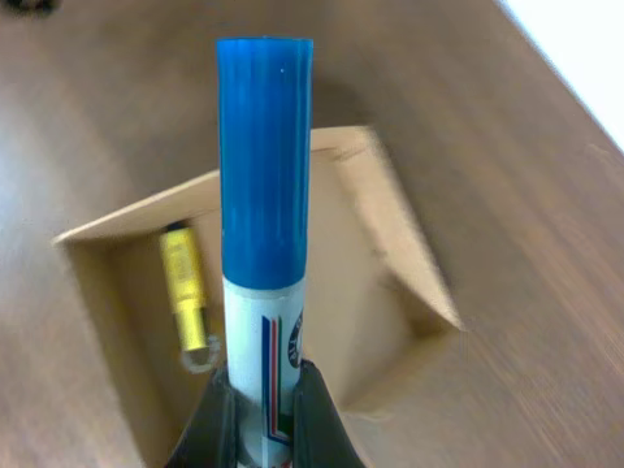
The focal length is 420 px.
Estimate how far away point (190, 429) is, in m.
0.07
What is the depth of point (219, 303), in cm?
39.8
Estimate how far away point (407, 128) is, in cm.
42.5
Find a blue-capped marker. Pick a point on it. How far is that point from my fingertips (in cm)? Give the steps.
Where the fingertips would meet: pixel (266, 387), depth: about 9.5 cm
Blue-capped marker: pixel (264, 64), depth: about 6.1 cm
Ahead = object depth - fingertip depth = 6.1 - 9.5 = -3.4 cm
Right of the fingertips: about 0.0 cm
Down from the fingertips: about -5.9 cm
Straight-line distance = sqrt(ahead^2 + right^2 + down^2) = sqrt((-3.4)^2 + 0.0^2 + (-5.9)^2) = 6.8 cm
